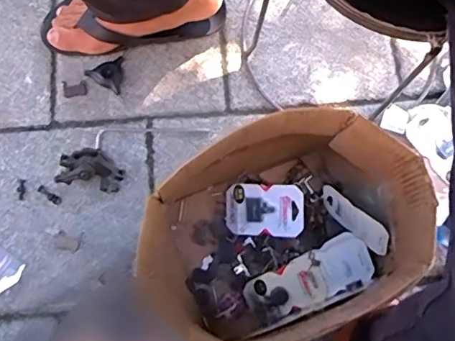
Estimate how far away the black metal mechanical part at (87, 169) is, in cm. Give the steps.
Opposite edges: (59, 162), (125, 175)
Real span ~ 9.2 cm
Apparent span = sqrt((125 - 59)**2 + (175 - 162)**2) = 67 px
Focal length ~ 530 px
Depth = focal length * real span / apparent span = 530 * 9.2 / 67 = 72.8 cm
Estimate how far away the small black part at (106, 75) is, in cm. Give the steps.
Opposite edges: (84, 74), (123, 74)
Real span ~ 5.7 cm
Apparent span = 123 - 84 = 39 px
Depth = focal length * real span / apparent span = 530 * 5.7 / 39 = 77.5 cm
